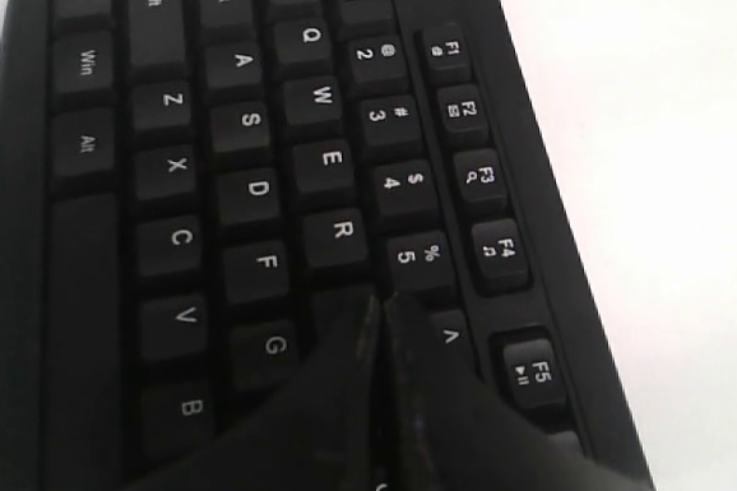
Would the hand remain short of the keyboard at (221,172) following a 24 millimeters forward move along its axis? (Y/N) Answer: Y
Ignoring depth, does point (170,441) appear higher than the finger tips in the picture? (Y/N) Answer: N.
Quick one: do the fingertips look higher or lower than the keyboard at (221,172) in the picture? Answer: The fingertips are lower in the picture.
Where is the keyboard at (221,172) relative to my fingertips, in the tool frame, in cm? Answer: It's 3.9 centimeters to the left, 2.5 centimeters up and 4.8 centimeters forward.
